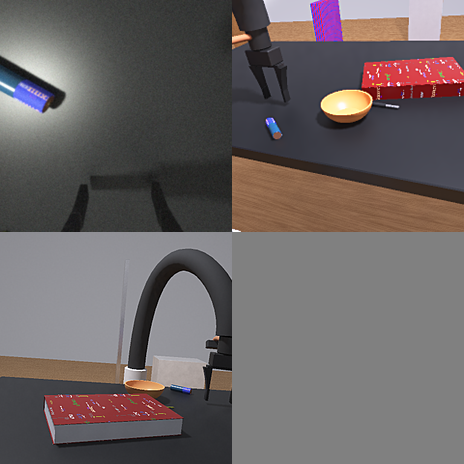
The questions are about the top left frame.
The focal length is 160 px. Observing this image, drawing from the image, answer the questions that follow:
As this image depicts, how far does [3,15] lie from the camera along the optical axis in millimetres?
128

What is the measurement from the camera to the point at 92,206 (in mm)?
181

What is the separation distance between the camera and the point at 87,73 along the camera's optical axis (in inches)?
5.47

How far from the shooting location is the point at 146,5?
12.3cm

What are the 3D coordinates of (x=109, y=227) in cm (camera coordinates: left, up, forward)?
(0.8, -12.9, 18.9)

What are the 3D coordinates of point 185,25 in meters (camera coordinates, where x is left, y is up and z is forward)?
(-0.054, 0.071, 0.125)

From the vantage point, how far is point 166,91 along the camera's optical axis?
0.462ft

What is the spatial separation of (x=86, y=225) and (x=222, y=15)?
0.242m

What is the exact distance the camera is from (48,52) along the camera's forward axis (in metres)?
0.135

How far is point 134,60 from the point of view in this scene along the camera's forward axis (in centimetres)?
13.4

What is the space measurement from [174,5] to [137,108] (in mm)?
84

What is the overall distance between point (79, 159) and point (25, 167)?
0.057 m

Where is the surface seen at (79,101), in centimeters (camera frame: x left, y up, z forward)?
(3.2, 1.3, 14.6)

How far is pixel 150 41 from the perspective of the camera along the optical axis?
0.426ft

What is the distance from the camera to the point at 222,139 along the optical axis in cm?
15.2

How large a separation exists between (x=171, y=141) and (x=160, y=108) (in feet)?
0.112
